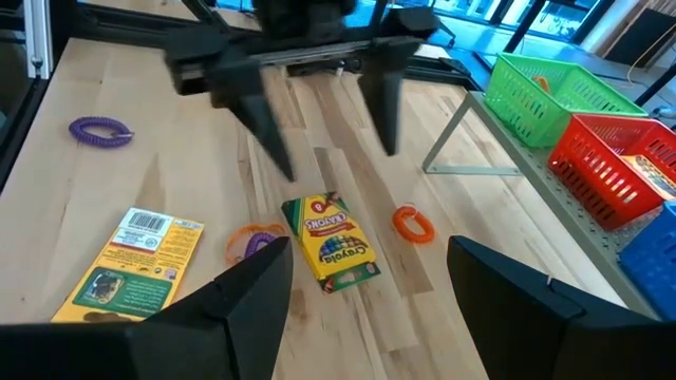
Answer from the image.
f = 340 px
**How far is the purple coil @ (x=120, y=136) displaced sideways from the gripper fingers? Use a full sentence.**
Lining my fingers up with the purple coil @ (x=120, y=136) takes a sideways move of 26.3 centimeters left.

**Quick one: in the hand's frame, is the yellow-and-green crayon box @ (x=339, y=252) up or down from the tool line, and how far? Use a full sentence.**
To line the gripper up with the yellow-and-green crayon box @ (x=339, y=252) in its own frame, it must move 13.6 centimeters down.

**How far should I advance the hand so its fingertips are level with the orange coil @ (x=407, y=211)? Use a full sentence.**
The forward offset of the orange coil @ (x=407, y=211) from the gripper's fingertips along the gripper's axis is 30.2 centimeters.

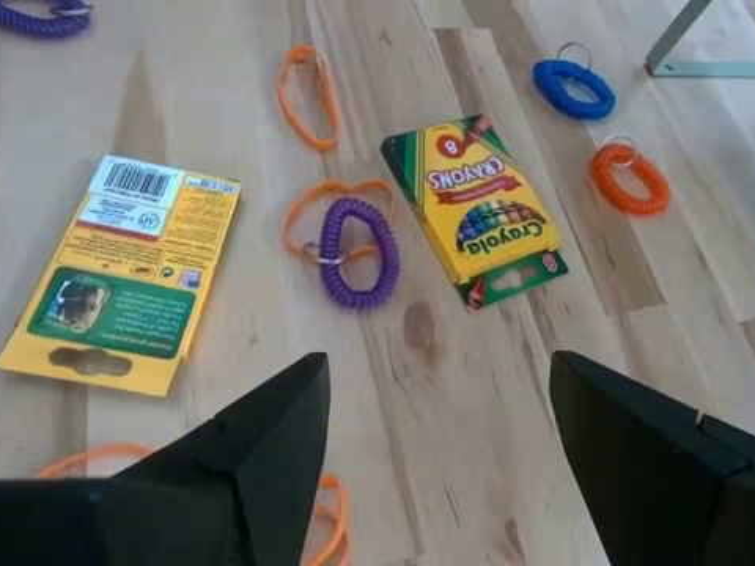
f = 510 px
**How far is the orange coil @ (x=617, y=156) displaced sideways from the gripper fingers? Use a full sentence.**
Lining my fingers up with the orange coil @ (x=617, y=156) takes a sideways move of 13.1 centimeters right.

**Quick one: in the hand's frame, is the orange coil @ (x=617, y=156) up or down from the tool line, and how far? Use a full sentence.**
To line the gripper up with the orange coil @ (x=617, y=156) in its own frame, it must move 1.3 centimeters up.

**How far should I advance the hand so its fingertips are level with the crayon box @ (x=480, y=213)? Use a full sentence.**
The forward offset of the crayon box @ (x=480, y=213) from the gripper's fingertips along the gripper's axis is 18.8 centimeters.

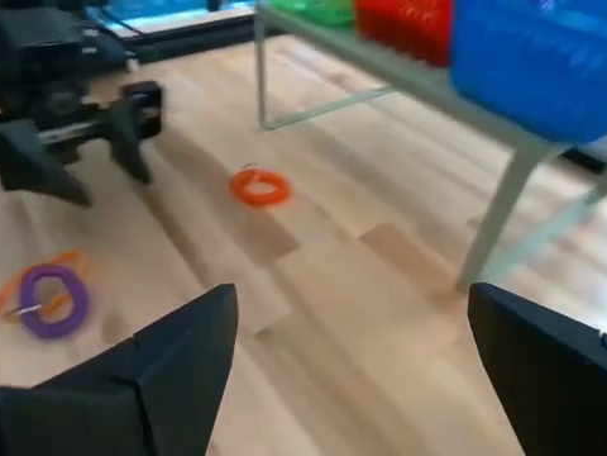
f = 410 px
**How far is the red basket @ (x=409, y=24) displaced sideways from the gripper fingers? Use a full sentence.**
Lining my fingers up with the red basket takes a sideways move of 4.8 centimeters right.

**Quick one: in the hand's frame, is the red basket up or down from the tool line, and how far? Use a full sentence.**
To line the gripper up with the red basket in its own frame, it must move 8.6 centimeters up.

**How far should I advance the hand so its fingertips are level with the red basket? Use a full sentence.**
The forward offset of the red basket from the gripper's fingertips along the gripper's axis is 21.9 centimeters.

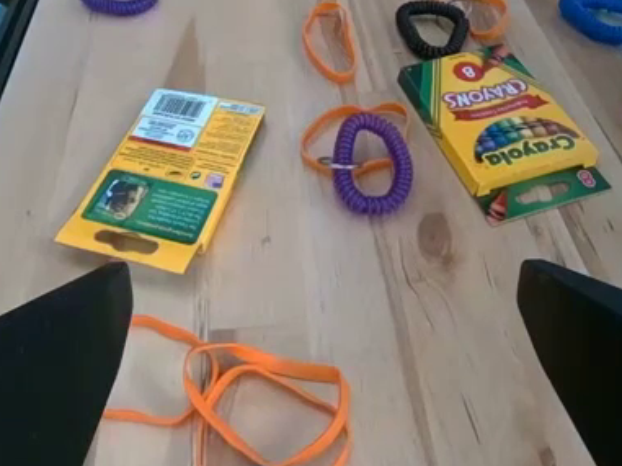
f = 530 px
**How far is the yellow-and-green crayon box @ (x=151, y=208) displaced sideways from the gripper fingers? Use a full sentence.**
Lining my fingers up with the yellow-and-green crayon box @ (x=151, y=208) takes a sideways move of 7.9 centimeters left.

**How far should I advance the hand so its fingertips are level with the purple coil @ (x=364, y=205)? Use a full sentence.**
The forward offset of the purple coil @ (x=364, y=205) from the gripper's fingertips along the gripper's axis is 14.9 centimeters.

